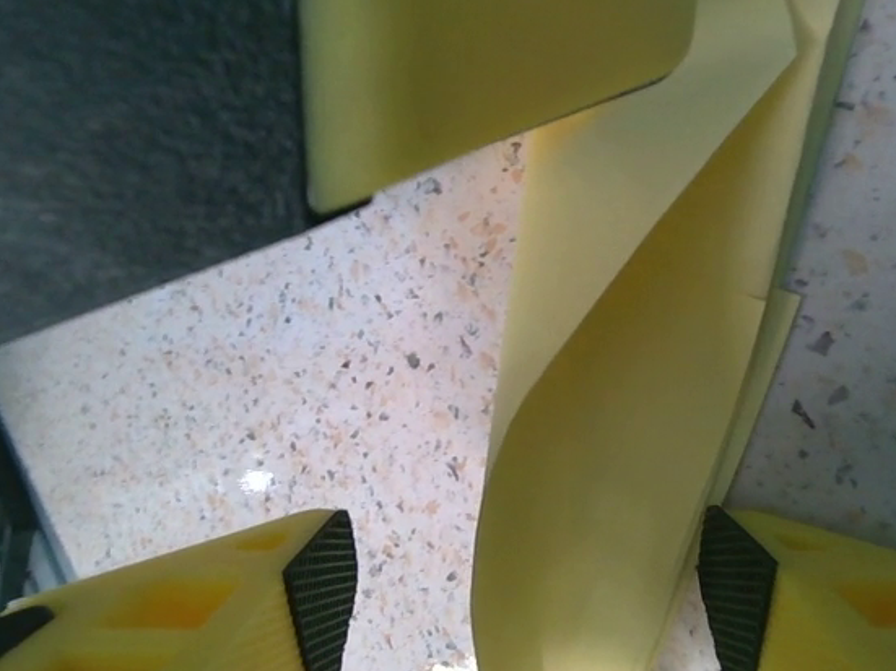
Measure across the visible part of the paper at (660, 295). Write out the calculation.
Physical size ≈ 4.6 cm
Opposite edges: (516, 265), (788, 322)
Apparent size = √((788 - 516)² + (322 - 265)²) = 278 px
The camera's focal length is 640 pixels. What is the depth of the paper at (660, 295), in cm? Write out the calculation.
Depth = focal length · physical size / apparent size = 640 · 4.6 / 278 = 10.6 cm
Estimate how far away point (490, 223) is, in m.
0.122
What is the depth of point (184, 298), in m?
0.200
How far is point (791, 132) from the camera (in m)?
0.085
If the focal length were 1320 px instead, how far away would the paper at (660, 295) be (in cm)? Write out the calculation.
Depth = focal length · physical size / apparent size = 1320 · 4.6 / 278 = 21.8 cm
